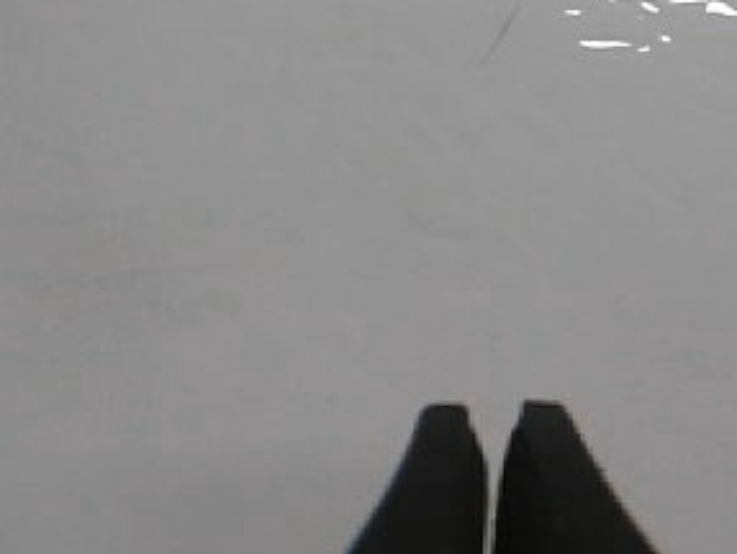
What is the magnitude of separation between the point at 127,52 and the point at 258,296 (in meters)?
0.07

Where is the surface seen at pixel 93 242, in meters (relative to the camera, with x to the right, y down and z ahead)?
(-0.058, -0.008, 0.276)

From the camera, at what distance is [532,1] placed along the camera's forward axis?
281 millimetres

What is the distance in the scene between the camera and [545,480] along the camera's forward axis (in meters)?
0.10

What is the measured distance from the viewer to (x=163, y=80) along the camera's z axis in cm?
28.5

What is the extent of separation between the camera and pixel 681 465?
0.25m

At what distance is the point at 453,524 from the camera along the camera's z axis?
0.09 metres

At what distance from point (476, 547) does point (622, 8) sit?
21.0 centimetres

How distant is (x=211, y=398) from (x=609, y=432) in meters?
0.08

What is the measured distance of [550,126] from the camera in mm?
273

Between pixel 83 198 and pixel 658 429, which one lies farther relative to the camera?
pixel 83 198

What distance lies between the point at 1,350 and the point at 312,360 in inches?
2.50

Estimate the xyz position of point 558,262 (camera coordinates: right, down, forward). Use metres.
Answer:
(0.040, -0.003, 0.265)

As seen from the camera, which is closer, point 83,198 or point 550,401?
point 550,401

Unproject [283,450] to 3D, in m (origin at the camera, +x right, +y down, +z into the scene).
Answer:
(-0.016, 0.034, 0.261)

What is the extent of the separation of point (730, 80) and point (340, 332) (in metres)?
0.10

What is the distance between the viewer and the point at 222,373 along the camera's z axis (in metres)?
0.27

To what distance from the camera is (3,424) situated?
0.27m

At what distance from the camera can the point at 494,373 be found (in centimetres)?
26.1

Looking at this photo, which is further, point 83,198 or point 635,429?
point 83,198
